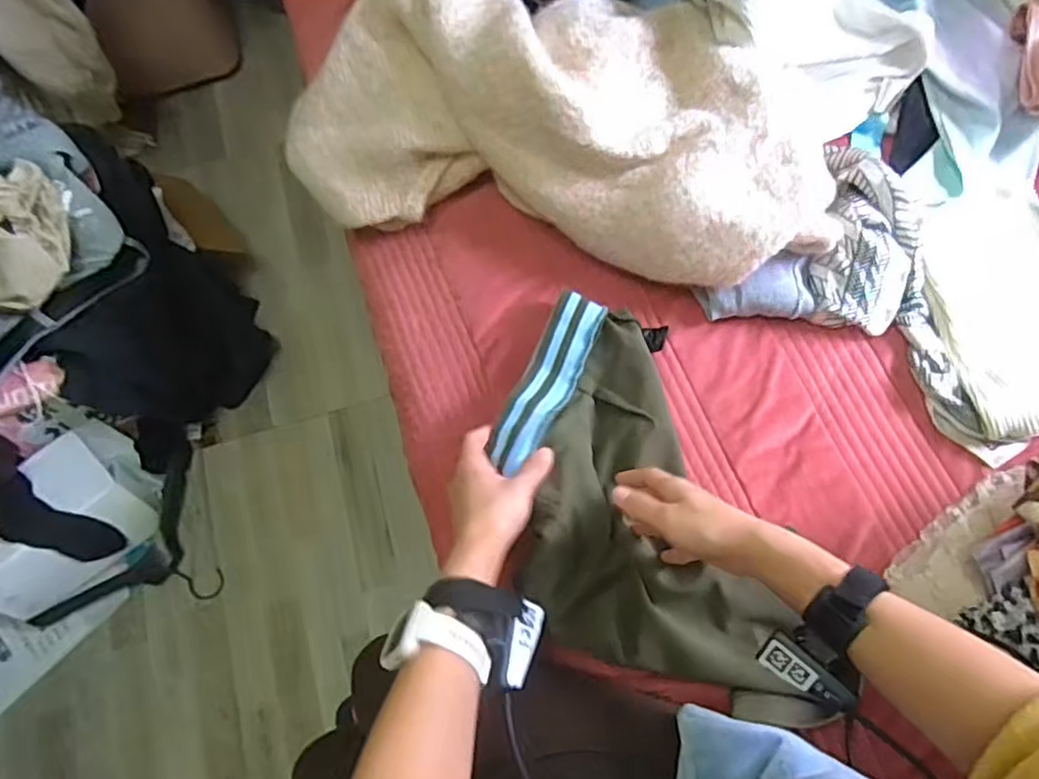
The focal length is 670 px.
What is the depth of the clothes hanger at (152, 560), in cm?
107.1
